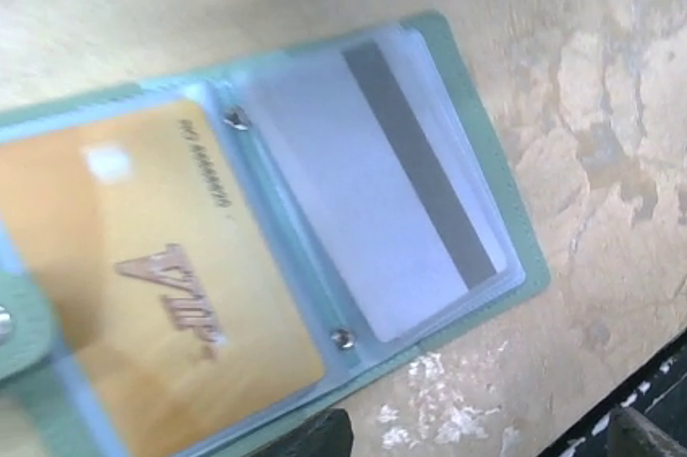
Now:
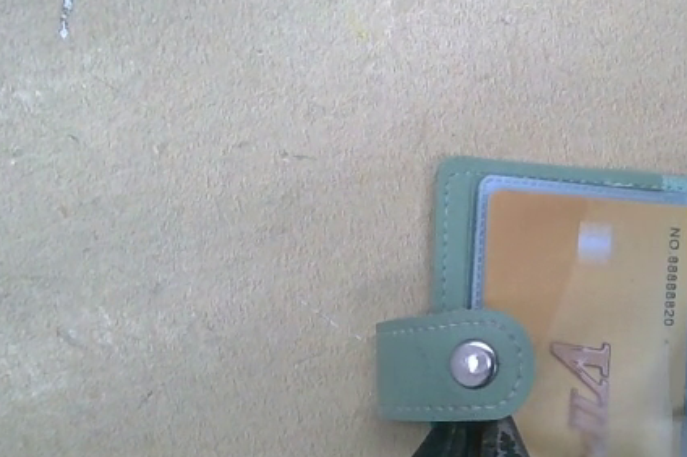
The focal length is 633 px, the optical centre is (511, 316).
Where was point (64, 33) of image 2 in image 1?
out of view
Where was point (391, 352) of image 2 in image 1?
out of view
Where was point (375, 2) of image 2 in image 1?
out of view
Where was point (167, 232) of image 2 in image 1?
out of view
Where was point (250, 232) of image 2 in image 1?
out of view
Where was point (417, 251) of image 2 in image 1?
out of view
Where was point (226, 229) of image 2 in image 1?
out of view
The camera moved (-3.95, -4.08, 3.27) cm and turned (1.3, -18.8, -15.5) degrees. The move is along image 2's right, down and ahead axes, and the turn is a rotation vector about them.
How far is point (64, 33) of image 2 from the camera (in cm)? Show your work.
Same point in image 1: out of view, so can't triangulate
Depth ≈ 13.3 cm
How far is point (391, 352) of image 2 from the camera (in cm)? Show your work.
Same point in image 1: out of view, so can't triangulate
Depth ≈ 14.5 cm
